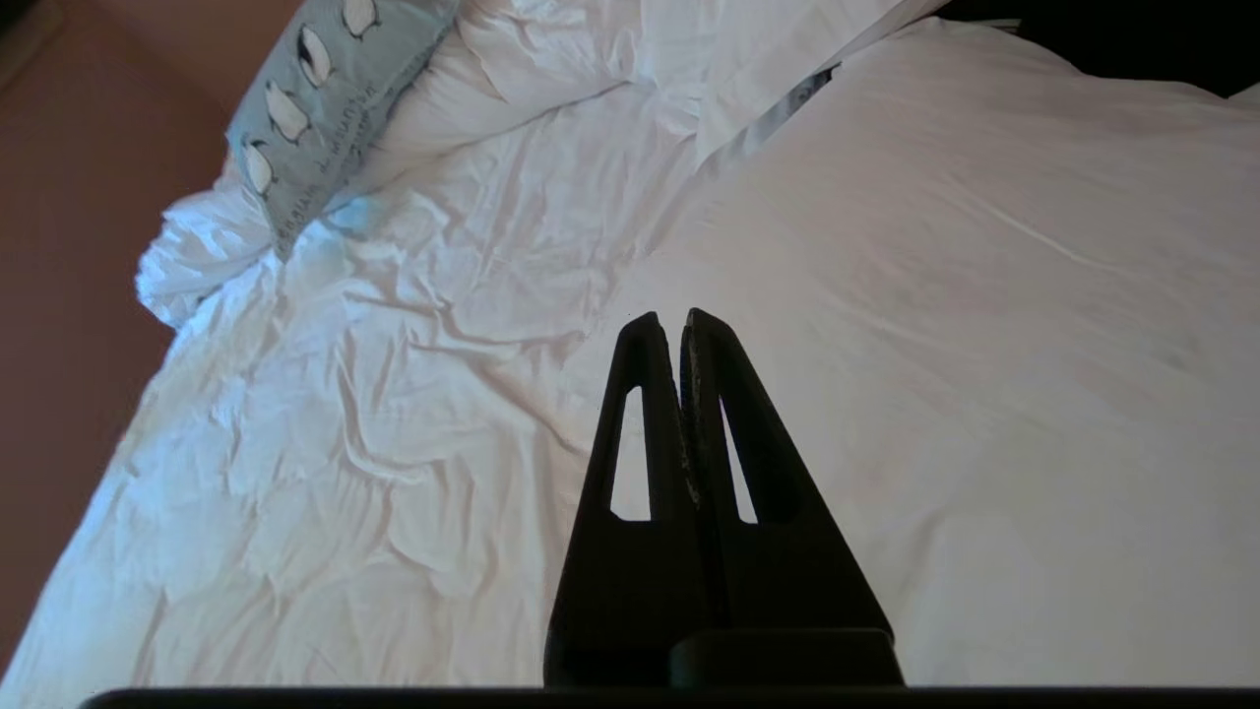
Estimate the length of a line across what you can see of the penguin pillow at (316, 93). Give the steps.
Physical size ≈ 22.5 cm
Opposite edges: (266, 60), (377, 134)
Size in pixels = sqrt((377 - 266)^2 + (134 - 60)^2) = 133 px
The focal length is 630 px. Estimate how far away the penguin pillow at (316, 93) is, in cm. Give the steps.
Depth = focal length * physical size / size in pixels = 630 * 22.5 / 133 = 106.6 cm
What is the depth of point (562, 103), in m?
0.978
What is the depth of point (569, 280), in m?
0.774
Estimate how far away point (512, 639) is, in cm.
56.0
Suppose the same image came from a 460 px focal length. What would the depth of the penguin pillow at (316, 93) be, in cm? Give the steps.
Depth = focal length * physical size / size in pixels = 460 * 22.5 / 133 = 77.8 cm
